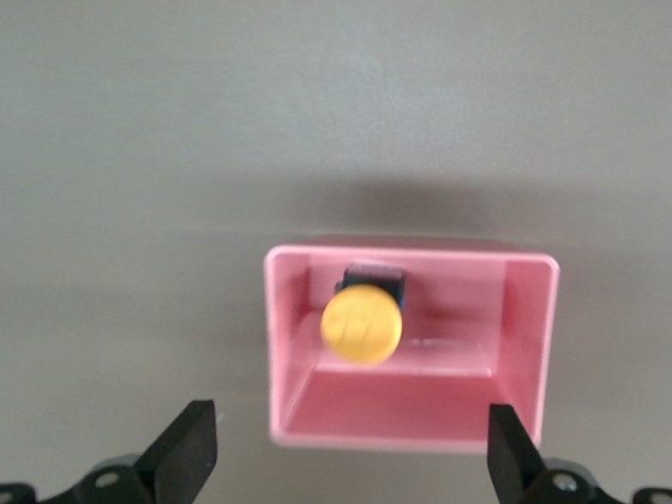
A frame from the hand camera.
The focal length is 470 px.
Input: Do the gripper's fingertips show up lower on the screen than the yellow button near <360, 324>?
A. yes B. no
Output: A
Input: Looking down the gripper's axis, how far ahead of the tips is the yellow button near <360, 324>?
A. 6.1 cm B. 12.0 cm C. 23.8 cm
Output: A
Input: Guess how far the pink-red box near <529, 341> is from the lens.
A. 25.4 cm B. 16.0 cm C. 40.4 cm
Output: A
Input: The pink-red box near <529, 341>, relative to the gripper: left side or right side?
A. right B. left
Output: A
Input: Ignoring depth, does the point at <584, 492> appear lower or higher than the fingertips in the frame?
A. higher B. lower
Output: B
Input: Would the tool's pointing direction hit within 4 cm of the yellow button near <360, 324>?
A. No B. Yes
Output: B
